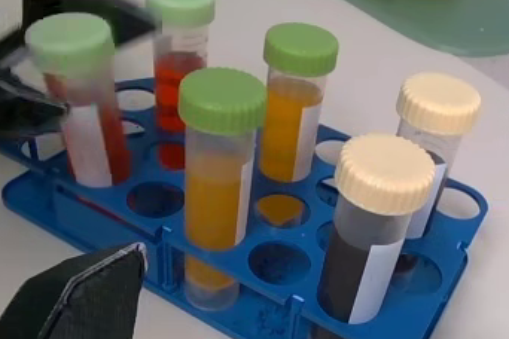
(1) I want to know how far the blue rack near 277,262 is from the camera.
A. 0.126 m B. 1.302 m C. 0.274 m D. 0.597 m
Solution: C
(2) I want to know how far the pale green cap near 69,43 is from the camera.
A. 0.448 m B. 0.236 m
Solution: B
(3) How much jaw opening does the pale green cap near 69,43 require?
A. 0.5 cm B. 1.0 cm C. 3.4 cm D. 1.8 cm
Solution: C
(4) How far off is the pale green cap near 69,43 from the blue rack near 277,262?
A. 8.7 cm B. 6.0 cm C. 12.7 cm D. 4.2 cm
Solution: C
